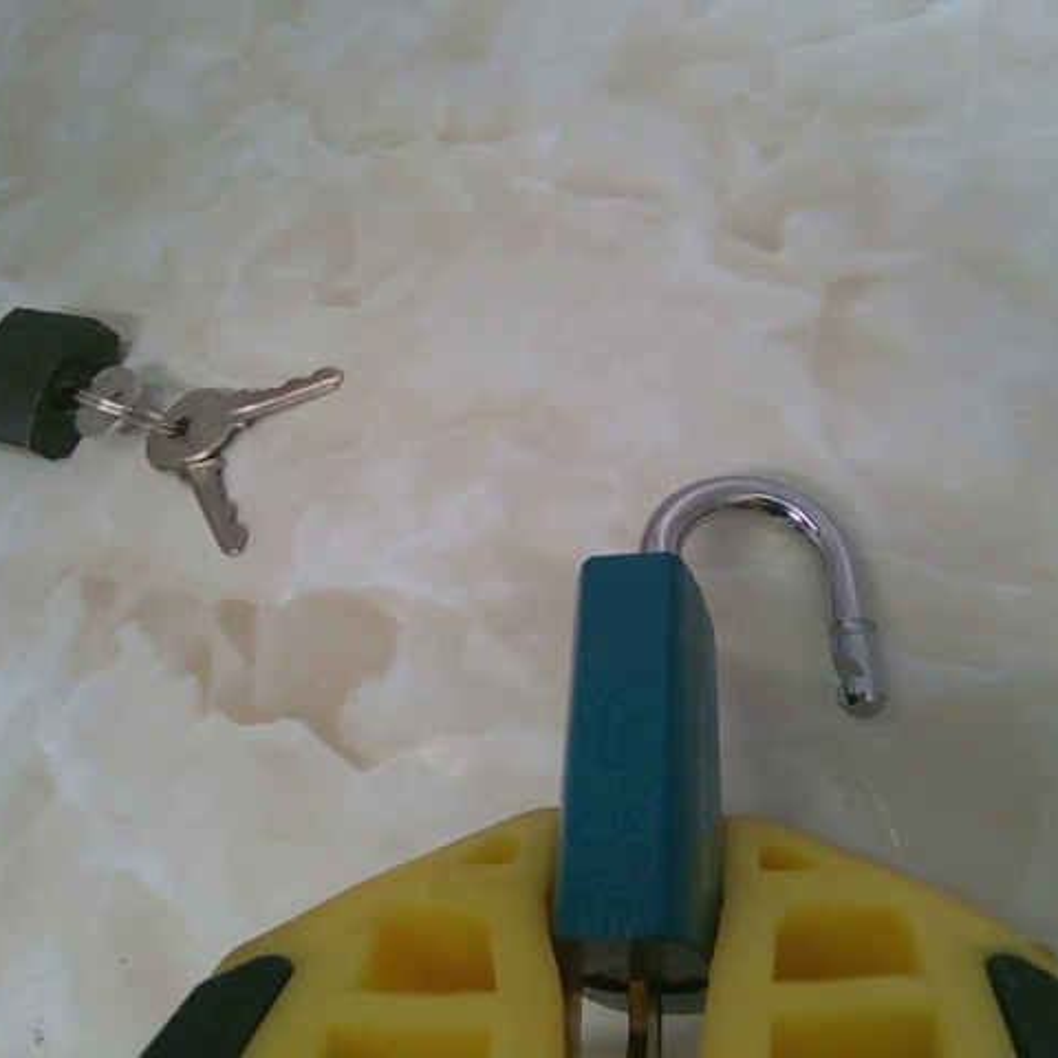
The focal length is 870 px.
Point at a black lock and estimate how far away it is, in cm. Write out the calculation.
Position in the image: (42, 358)
Opposite edges: (5, 445), (69, 316)
Size in the image = √((69 - 5)² + (445 - 316)²) = 144 px
Physical size ≈ 3.1 cm
Distance from the camera = focal length · physical size / size in the image = 870 · 3.1 / 144 = 18.7 cm
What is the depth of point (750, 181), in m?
0.158
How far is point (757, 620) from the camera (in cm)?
12.6
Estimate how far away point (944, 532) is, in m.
0.123
